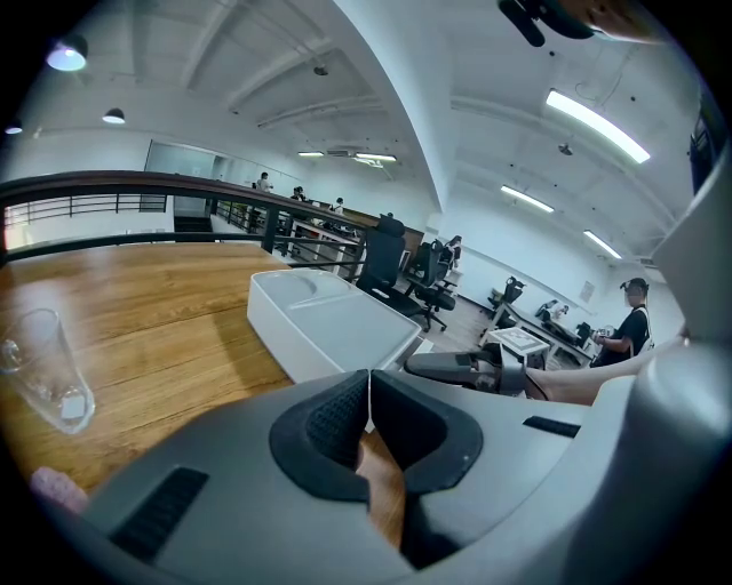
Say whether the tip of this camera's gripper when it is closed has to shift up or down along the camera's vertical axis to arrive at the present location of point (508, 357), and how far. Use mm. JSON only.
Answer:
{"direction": "down", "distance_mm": 23}

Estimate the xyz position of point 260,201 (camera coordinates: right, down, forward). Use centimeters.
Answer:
(-52.0, -43.7, 70.9)

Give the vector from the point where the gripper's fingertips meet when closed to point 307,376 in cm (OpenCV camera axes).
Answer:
(-8.0, 4.8, 7.8)

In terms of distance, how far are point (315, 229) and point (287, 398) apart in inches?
110.62

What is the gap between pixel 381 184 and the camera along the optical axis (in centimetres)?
489.9

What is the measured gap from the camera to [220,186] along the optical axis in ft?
1.696

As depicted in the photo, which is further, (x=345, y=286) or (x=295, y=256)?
(x=295, y=256)

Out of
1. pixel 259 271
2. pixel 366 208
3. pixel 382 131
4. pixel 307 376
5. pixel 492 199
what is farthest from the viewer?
pixel 366 208

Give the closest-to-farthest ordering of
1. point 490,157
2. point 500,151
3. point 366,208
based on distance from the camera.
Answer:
point 500,151 < point 490,157 < point 366,208

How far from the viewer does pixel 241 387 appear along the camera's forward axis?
0.169 m

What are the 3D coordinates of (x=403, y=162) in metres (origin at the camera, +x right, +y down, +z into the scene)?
(1.009, -3.653, 4.207)

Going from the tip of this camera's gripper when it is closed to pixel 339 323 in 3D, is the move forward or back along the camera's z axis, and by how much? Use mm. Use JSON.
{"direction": "forward", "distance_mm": 123}

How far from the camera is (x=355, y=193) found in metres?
5.229

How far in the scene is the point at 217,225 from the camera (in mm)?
3292

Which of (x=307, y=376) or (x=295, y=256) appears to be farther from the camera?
(x=295, y=256)

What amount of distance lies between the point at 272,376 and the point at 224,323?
0.135 m

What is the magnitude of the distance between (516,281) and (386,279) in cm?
242.3

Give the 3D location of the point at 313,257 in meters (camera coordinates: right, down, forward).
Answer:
(-0.976, -0.619, 3.060)

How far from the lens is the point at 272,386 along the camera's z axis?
0.625ft

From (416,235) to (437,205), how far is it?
1107mm

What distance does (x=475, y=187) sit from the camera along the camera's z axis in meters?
3.937

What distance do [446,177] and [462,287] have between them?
2.864 metres

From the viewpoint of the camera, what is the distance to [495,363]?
0.172m

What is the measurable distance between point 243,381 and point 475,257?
523.0 centimetres

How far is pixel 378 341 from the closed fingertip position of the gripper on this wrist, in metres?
0.119

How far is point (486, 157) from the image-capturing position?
2720mm

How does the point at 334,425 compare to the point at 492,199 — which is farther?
the point at 492,199
